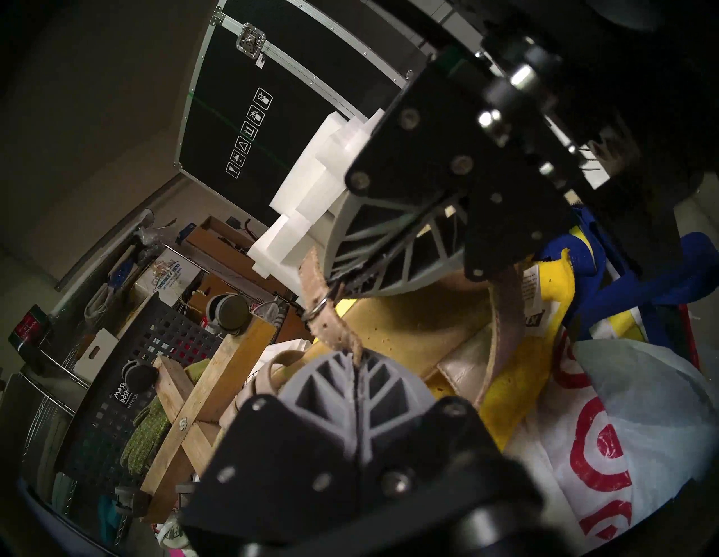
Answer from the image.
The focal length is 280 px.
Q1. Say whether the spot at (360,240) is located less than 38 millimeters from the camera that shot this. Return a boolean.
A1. False

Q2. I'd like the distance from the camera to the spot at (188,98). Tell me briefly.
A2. Estimated at 1043 millimeters.

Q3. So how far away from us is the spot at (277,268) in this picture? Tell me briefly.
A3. Estimated at 1155 millimeters.

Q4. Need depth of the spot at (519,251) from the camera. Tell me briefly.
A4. 70 millimeters.

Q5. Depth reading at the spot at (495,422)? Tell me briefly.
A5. Looks like 127 millimeters.

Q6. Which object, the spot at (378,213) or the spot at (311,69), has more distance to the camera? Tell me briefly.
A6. The spot at (311,69), by depth.

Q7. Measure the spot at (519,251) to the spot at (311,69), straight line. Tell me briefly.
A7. Around 1112 millimeters, point to point.

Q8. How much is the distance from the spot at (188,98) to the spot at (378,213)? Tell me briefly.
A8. Straight line: 1434 millimeters.

